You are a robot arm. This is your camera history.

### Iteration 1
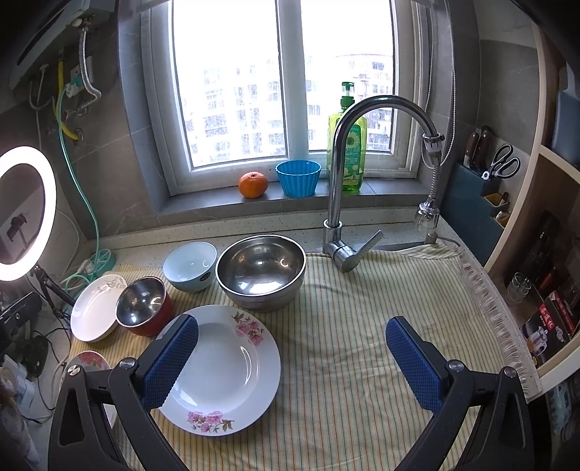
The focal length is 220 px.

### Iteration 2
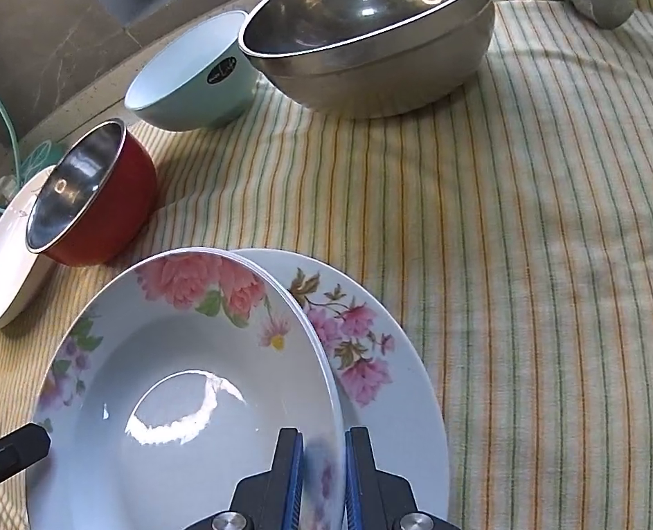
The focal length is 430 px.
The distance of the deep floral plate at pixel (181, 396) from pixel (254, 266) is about 0.070 metres.
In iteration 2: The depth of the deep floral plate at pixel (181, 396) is 0.170 metres.

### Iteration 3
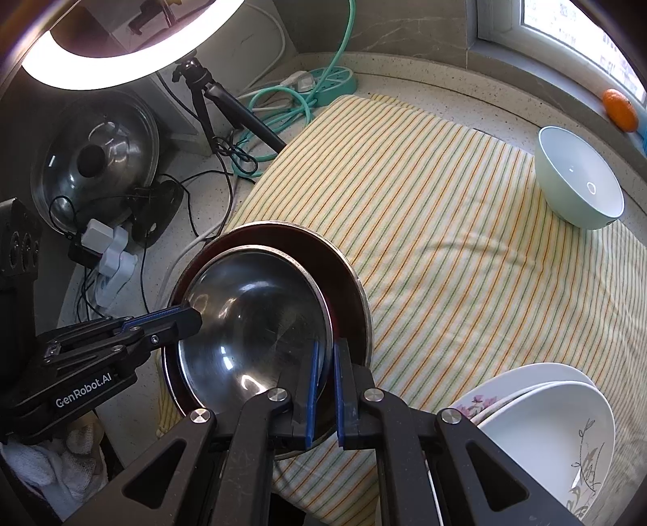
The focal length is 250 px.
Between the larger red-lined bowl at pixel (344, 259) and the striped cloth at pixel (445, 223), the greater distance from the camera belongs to the striped cloth.
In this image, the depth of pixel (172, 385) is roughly 0.135 metres.
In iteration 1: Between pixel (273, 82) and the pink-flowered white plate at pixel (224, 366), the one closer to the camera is the pink-flowered white plate at pixel (224, 366).
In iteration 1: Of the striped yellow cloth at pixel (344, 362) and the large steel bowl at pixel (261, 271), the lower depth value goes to the striped yellow cloth.
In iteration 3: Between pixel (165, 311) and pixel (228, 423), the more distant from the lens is pixel (165, 311).
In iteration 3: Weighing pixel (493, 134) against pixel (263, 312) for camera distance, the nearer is pixel (263, 312).
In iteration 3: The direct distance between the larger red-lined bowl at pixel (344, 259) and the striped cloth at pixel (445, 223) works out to 0.116 metres.
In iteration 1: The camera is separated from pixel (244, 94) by 0.487 metres.
